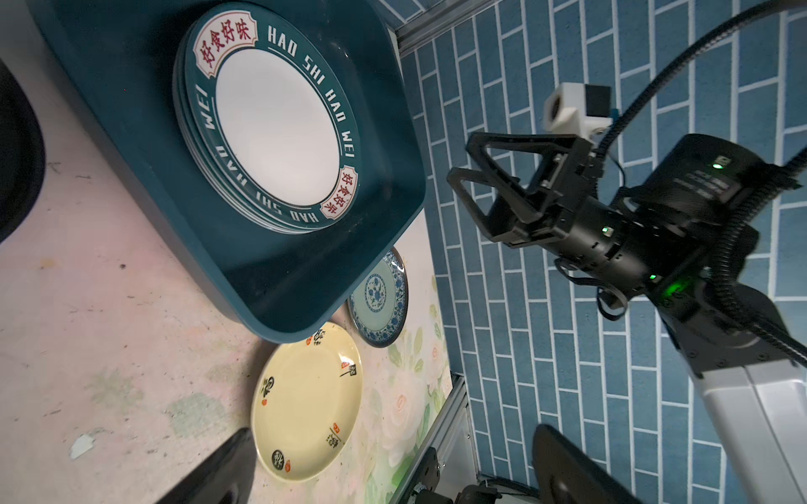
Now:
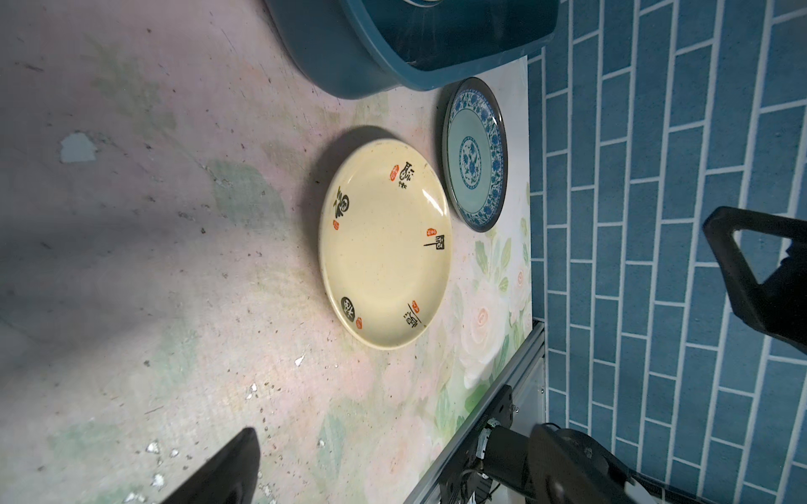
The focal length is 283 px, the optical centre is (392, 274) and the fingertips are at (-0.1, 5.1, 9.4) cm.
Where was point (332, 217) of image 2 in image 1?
[261, 399]
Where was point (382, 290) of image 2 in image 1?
[306, 428]
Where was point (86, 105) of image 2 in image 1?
[86, 415]
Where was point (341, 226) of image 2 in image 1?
[268, 400]
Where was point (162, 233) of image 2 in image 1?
[137, 471]
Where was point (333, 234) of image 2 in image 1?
[262, 409]
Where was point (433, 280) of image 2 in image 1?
[350, 401]
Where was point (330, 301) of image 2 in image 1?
[261, 463]
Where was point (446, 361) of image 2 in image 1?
[370, 454]
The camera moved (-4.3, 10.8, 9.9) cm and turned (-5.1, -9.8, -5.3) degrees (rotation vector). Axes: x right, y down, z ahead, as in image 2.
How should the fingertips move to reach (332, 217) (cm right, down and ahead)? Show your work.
Match in image 1: (261, 399)
Lens distortion: small, but non-square pixels can throw off triangulation
Depth by eye ≈ 18.2 cm
Right of the camera ≈ -3.9 cm
Down from the camera ≈ -3.5 cm
Offset = (right, down, depth) - fingertips = (-3.9, -3.5, 18.2) - (-0.1, 5.1, 9.4) = (-3.8, -8.6, 8.8) cm
Between the fingers? no
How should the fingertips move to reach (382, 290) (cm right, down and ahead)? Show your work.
Match in image 1: (306, 428)
Lens distortion: small, but non-square pixels can throw off triangulation
Depth by eye ≈ 23.7 cm
Right of the camera = (x - centre x) * depth / focal length = (382 - 392) * 23.7 / 283 = -0.8 cm
Down from the camera = (y - centre y) * depth / focal length = (290 - 274) * 23.7 / 283 = 1.3 cm
Offset = (right, down, depth) - fingertips = (-0.8, 1.3, 23.7) - (-0.1, 5.1, 9.4) = (-0.7, -3.8, 14.3) cm
Between the fingers? no
